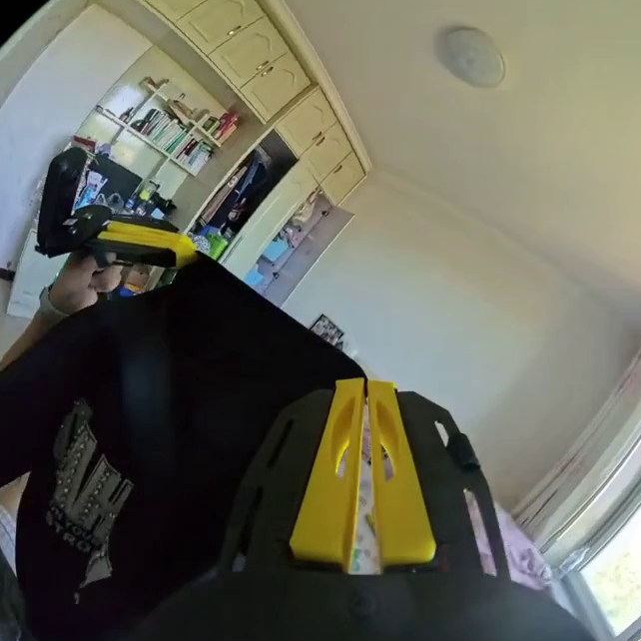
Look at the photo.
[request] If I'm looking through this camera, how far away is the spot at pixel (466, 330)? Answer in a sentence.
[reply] Along the camera's viewing axis, the spot at pixel (466, 330) is 200 cm out.
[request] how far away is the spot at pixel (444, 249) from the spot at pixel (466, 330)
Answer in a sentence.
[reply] The segment joining the spot at pixel (466, 330) and the spot at pixel (444, 249) has a length of 74 cm.
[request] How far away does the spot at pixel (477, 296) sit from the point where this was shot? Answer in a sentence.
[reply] Seen from the camera, the spot at pixel (477, 296) lies at a depth of 203 cm.
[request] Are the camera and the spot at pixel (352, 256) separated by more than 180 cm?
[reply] Yes.
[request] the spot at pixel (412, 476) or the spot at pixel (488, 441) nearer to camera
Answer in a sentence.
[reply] Measured from the camera, the closer of the spot at pixel (412, 476) and the spot at pixel (488, 441) is the spot at pixel (412, 476).
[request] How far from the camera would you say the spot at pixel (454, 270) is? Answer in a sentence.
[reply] The distance from the camera to the spot at pixel (454, 270) is 217 cm.
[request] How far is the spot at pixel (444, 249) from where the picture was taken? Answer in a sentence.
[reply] From where the picture was taken, the spot at pixel (444, 249) is about 225 cm away.
